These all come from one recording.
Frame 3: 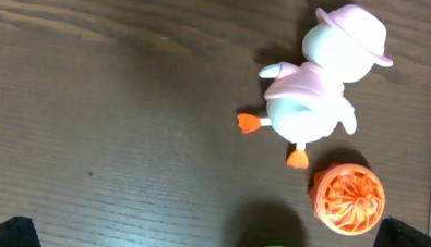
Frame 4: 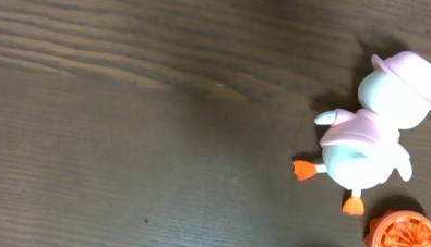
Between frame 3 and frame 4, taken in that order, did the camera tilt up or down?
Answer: up
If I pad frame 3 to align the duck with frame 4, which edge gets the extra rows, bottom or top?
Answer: top
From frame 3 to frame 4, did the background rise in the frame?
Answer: no
